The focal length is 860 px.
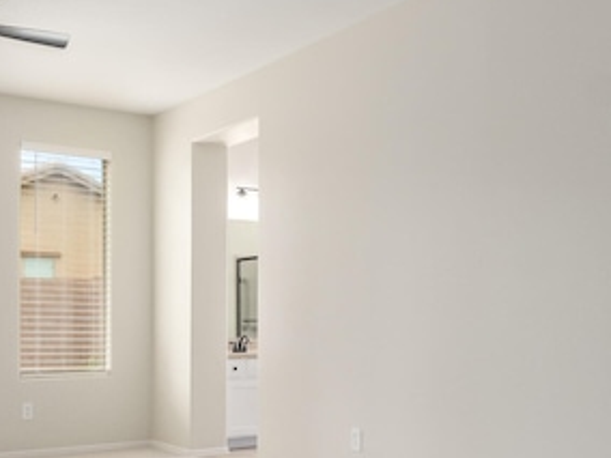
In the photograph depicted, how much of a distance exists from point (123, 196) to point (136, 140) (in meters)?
0.49

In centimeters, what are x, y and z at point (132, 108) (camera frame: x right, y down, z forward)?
(-140, -96, 697)

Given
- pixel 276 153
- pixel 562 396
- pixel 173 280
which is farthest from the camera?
pixel 173 280

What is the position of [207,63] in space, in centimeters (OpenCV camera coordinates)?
(-65, -108, 578)

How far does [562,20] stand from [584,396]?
5.41 ft

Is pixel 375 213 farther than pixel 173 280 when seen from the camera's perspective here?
No

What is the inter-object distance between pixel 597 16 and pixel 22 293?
451cm

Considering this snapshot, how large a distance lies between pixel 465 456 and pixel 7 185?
403 cm

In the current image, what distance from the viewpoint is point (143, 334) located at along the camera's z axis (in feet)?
22.9

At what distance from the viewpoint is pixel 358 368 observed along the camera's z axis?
4904 mm

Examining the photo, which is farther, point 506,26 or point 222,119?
point 222,119

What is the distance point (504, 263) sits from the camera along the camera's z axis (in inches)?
162

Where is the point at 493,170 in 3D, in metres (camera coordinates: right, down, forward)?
(0.89, -0.27, 4.21)

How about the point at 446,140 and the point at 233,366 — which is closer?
the point at 446,140

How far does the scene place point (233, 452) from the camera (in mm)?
6710

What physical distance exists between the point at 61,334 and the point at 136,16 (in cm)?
282

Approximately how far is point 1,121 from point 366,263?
10.5 feet

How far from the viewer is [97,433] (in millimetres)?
6646

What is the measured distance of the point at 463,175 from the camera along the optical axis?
4.37 metres

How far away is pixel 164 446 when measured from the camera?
6705mm

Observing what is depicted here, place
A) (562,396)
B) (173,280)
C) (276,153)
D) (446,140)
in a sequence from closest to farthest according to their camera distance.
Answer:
(562,396) → (446,140) → (276,153) → (173,280)

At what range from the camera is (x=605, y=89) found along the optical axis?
12.3ft

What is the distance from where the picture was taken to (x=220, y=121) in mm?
6297
